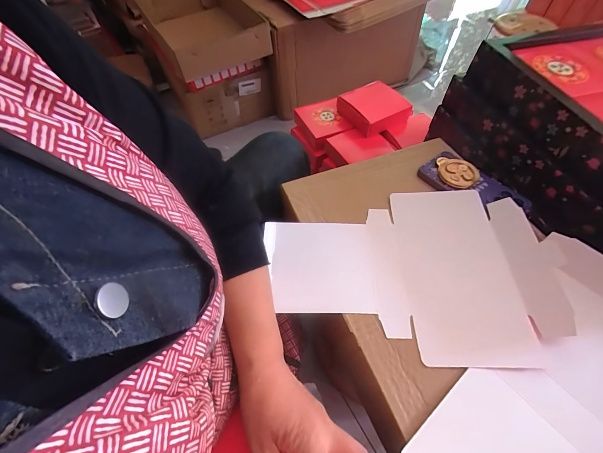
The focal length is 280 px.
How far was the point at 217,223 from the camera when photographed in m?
0.27

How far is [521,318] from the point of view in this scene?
0.32 meters

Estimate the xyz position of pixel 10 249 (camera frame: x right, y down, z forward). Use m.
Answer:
(-0.113, 0.009, 0.110)

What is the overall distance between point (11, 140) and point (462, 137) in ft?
1.97

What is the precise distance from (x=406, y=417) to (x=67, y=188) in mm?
325

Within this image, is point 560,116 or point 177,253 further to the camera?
point 560,116

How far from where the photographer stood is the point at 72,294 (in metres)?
0.12

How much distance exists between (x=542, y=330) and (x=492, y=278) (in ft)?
0.23

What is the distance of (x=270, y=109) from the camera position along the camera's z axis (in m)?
1.25

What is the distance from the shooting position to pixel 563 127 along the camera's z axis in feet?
1.25

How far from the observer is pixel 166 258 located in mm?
161

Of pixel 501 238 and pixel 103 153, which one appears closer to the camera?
pixel 103 153

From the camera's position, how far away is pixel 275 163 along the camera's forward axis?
0.47m

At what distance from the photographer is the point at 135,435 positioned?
0.13 metres

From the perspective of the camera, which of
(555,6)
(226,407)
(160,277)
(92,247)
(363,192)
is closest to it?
(92,247)

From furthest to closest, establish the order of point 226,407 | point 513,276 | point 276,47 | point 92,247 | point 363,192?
point 276,47, point 363,192, point 513,276, point 226,407, point 92,247

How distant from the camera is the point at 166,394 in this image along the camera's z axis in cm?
16.0

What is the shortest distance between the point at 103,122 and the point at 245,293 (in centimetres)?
17.8

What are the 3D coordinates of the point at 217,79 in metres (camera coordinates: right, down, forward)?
(-0.305, -0.535, 1.036)

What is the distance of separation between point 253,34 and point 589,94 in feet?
2.91

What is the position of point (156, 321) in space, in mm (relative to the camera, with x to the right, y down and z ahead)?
(-74, 49, 146)

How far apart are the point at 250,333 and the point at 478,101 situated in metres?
0.53

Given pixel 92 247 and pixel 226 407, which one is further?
pixel 226 407
